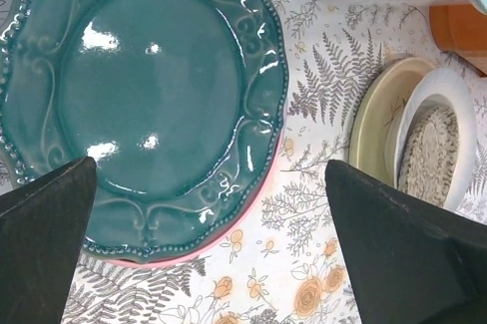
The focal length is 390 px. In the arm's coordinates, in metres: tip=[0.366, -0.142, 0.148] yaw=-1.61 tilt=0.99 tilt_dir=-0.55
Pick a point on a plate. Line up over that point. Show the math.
Plate: at (138, 47)
Spot straight below the gripper: (112, 143)
Error right in the image ≈ 0.016 m
Error up in the image ≈ 0.056 m
Image right, in the arm's axes = (cos(yaw), sin(yaw)) = (cos(-1.61), sin(-1.61)) = (-0.039, -0.999)
Image up, in the arm's axes = (-sin(yaw), cos(yaw)) = (0.999, -0.039)
Move = error right × image right + error up × image up = 0.016 × (-0.039, -0.999) + 0.056 × (0.999, -0.039) = (0.055, -0.018) m
Target = tip + move = (0.366, -0.142) + (0.055, -0.018) = (0.421, -0.160) m
Length of the move = √(0.055² + (-0.018)²) = 0.058 m
Lined up before moving (within 0.02 m)? 0.058 ≥ 0.02, so no
